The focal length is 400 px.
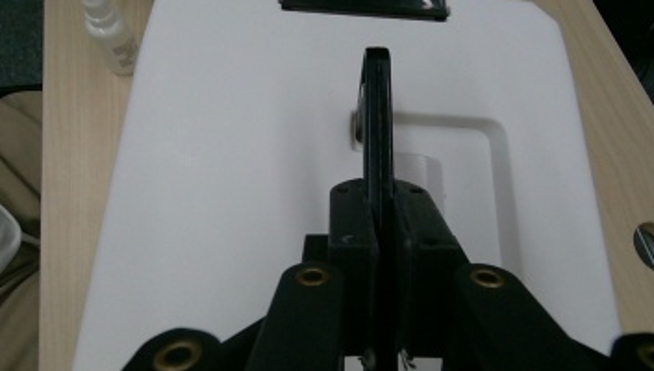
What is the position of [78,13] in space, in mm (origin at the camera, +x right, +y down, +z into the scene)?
(-237, -163, 384)

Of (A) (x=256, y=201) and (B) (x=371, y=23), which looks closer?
(A) (x=256, y=201)

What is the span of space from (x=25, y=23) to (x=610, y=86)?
138.6cm

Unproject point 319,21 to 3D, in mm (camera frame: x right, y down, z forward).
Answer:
(-3, -58, 142)

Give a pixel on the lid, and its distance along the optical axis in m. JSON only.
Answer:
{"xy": [221, 145], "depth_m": 0.116}

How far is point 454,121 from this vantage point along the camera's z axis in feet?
0.449

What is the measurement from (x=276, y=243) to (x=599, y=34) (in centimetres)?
53.0

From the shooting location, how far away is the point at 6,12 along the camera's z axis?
1130mm

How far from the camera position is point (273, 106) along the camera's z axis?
12.4 cm

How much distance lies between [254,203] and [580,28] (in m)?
0.514

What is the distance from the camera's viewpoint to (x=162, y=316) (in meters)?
0.097

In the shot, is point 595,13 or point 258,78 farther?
point 595,13

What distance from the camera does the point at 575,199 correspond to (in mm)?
129

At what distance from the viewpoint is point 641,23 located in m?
1.272

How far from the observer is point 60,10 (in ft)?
1.257

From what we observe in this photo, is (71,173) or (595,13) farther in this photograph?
(595,13)

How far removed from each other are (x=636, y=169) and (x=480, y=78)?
1.192 feet

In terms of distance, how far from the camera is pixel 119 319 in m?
0.096
